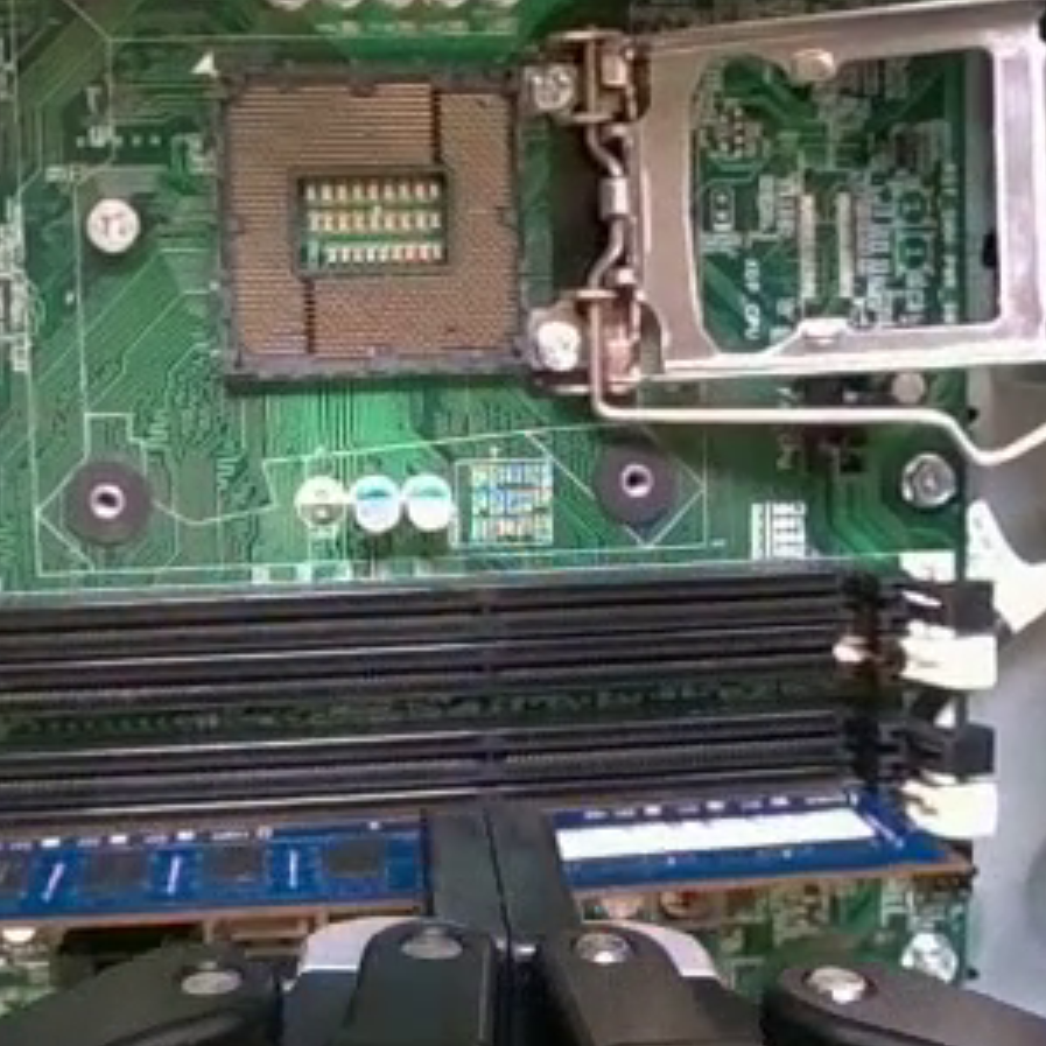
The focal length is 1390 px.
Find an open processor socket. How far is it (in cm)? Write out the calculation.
Position in the image: (376, 225)
Edges: (367, 73), (376, 370)
Apparent span = sqrt((376 - 367)^2 + (370 - 73)^2) = 297 px
True span: about 4.1 cm
Depth = focal length * true span / apparent span = 1390 * 4.1 / 297 = 19.2 cm
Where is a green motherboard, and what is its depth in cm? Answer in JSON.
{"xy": [110, 425], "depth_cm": 19.4}
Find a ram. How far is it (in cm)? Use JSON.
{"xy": [215, 865], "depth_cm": 18.0}
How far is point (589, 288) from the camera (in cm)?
19.4
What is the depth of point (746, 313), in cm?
19.9
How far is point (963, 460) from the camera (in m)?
0.204
